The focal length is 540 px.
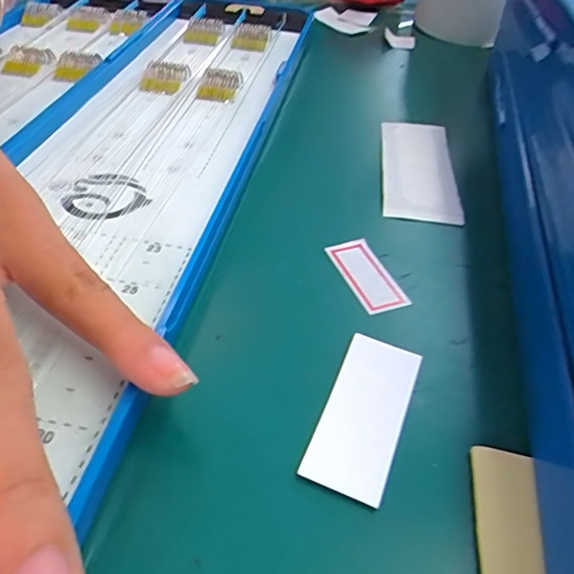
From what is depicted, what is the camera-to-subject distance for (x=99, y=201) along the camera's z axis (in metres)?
0.19

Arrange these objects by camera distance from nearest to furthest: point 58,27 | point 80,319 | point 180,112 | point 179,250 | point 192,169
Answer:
point 80,319 → point 179,250 → point 192,169 → point 180,112 → point 58,27

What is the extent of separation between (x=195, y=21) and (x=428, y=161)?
0.19 m

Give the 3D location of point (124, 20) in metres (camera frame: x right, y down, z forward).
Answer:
(-0.100, -0.164, 0.332)

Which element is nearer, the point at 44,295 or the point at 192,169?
the point at 44,295

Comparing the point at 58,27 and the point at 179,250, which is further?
the point at 58,27

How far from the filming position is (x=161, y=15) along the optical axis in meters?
0.34

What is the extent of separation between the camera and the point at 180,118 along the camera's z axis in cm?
25.1

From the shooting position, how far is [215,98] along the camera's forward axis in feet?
0.87

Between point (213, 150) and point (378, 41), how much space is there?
0.21 m

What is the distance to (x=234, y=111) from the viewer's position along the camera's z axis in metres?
0.26

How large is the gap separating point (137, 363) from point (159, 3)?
1.034ft

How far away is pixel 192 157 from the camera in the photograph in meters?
0.22

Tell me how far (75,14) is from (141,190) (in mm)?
208

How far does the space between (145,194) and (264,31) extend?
0.591 ft

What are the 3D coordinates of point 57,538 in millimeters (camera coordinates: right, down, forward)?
(-39, 42, 91)

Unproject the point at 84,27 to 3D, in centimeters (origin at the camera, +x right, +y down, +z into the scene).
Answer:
(-12.3, -15.8, 32.8)

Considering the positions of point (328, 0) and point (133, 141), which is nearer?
point (133, 141)

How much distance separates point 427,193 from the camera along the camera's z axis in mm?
219

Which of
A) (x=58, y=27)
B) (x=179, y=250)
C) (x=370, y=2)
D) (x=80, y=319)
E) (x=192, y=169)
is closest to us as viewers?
(x=80, y=319)

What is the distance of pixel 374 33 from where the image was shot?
0.39 meters

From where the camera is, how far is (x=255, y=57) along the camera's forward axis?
31.4cm

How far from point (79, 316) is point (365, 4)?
38.1 centimetres
